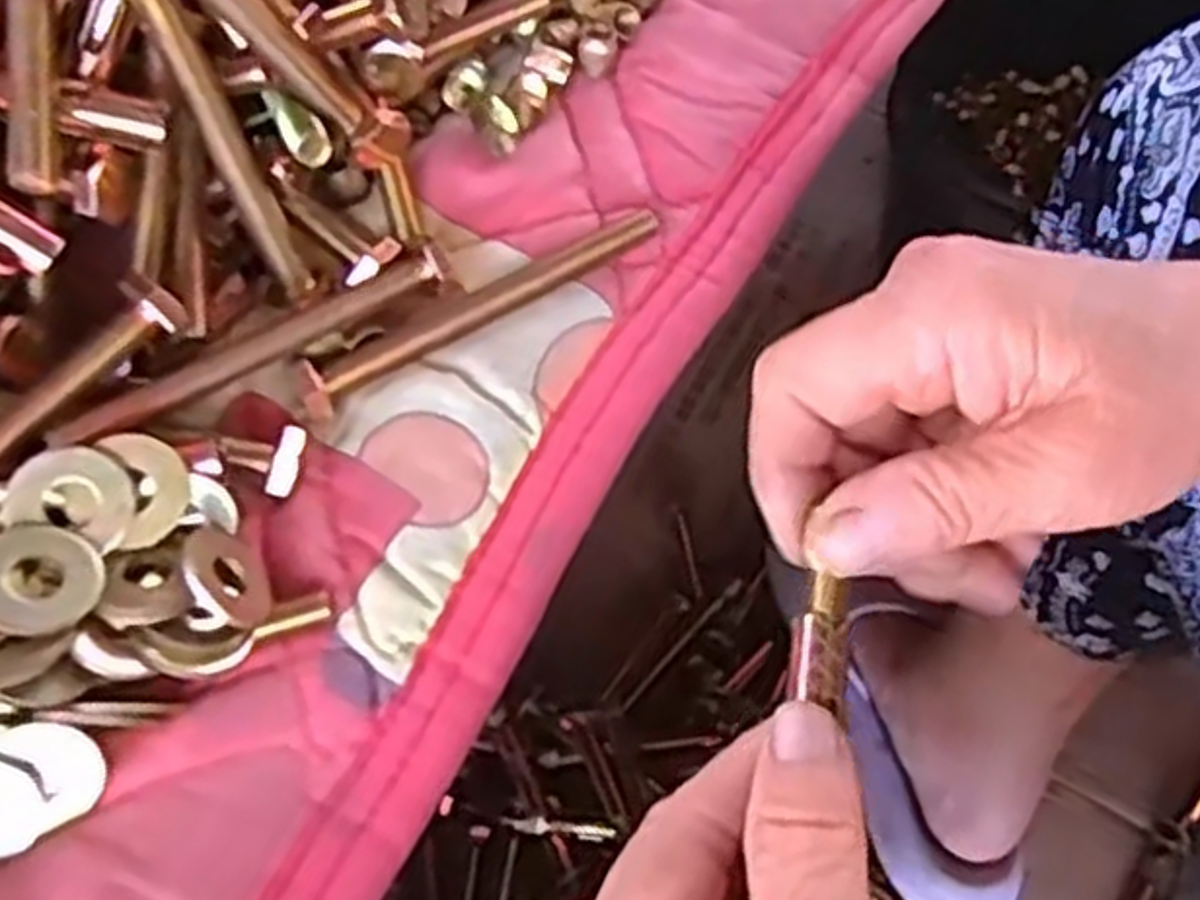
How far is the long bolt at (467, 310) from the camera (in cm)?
32.9
